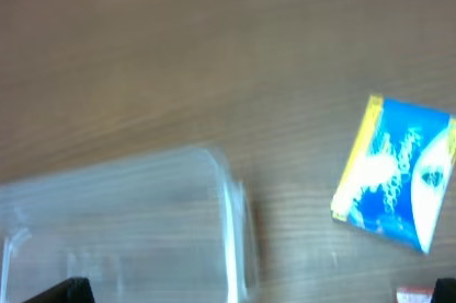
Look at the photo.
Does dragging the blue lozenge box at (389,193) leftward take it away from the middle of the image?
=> No.
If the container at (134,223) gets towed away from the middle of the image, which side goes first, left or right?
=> Left.
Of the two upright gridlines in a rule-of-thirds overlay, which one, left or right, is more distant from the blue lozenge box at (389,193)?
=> Left.
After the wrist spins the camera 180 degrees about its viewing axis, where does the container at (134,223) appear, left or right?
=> Right.
